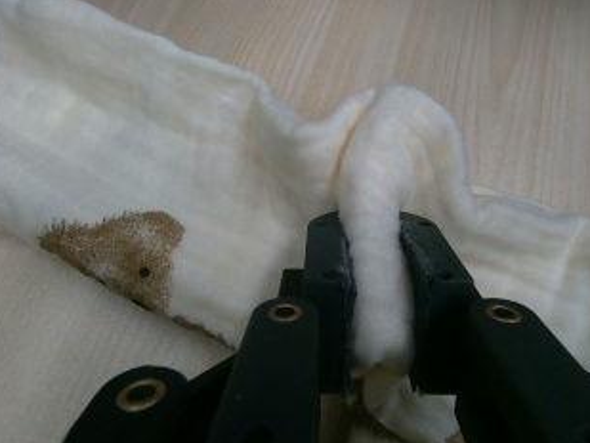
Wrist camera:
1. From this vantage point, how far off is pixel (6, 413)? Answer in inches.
The camera is 4.0 inches from pixel (6, 413).
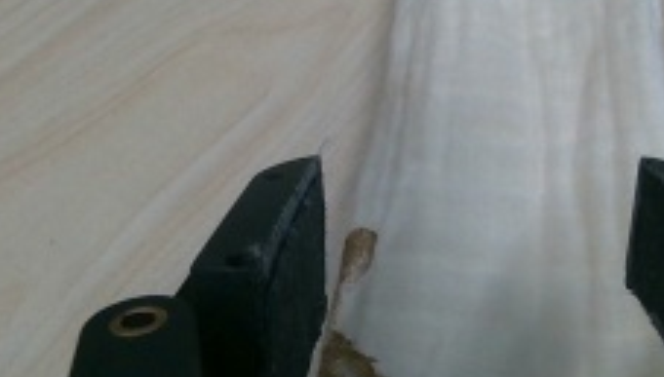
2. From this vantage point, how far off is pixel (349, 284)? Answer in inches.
The camera is 5.0 inches from pixel (349, 284).
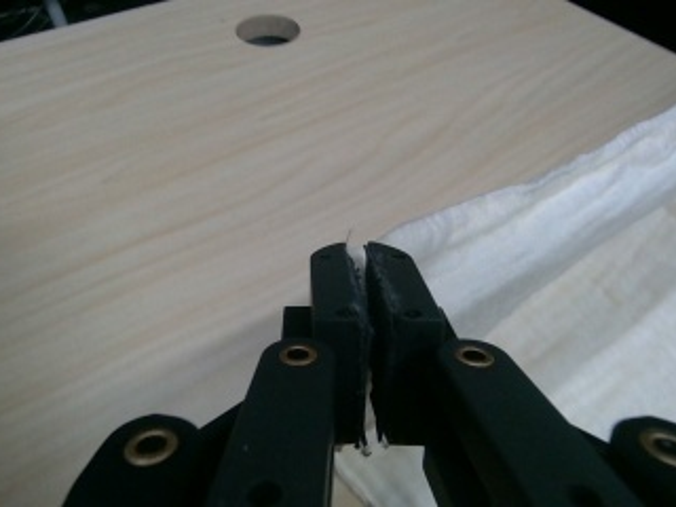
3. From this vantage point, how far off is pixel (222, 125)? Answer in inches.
The camera is 11.0 inches from pixel (222, 125).
